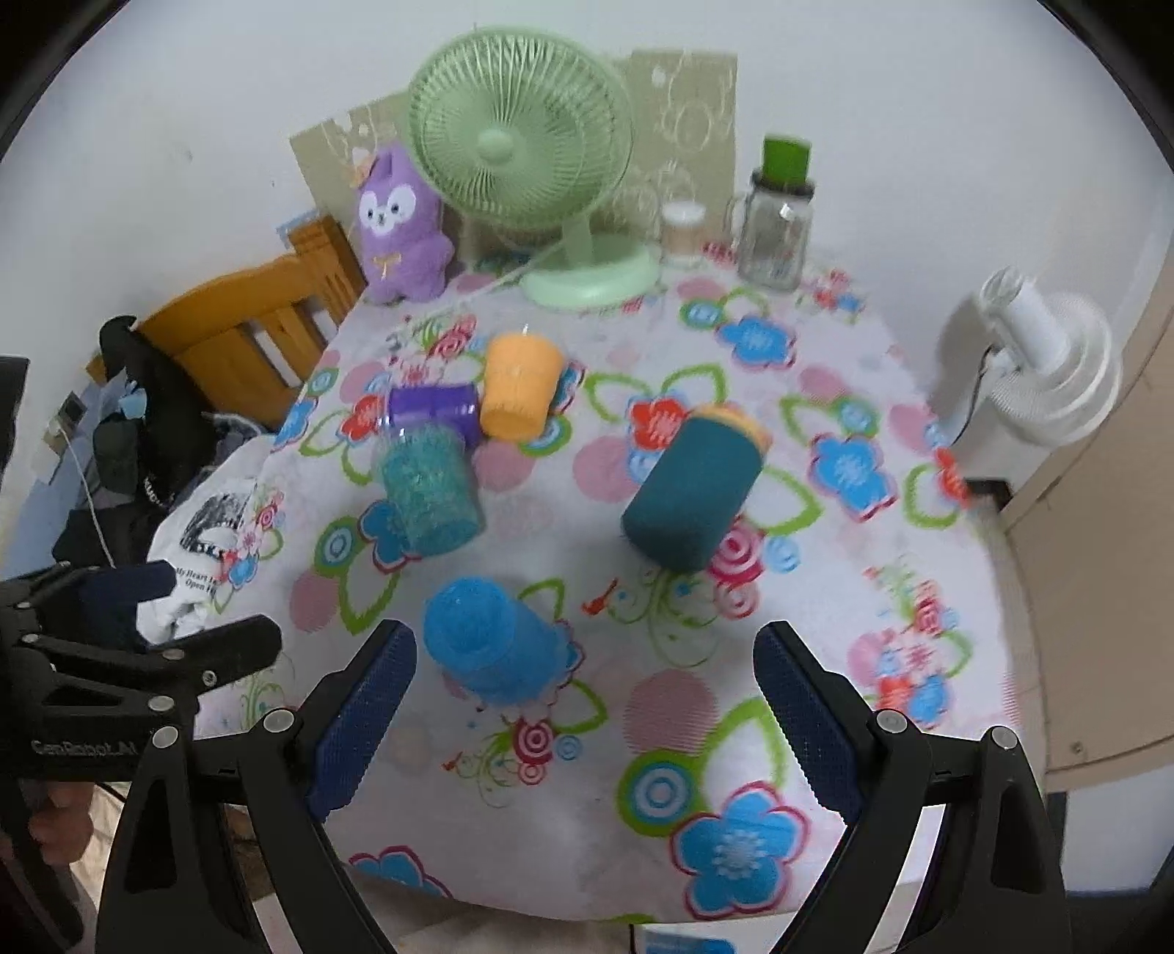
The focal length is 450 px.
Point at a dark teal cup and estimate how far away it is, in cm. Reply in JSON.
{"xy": [690, 500], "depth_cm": 27.2}
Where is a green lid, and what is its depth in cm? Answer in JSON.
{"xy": [785, 161], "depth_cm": 33.2}
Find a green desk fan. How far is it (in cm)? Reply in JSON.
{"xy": [520, 169], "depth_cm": 30.4}
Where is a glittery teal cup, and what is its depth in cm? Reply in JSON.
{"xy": [428, 489], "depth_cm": 29.8}
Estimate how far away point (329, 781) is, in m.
0.06
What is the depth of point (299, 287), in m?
0.56
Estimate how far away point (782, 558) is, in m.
0.30
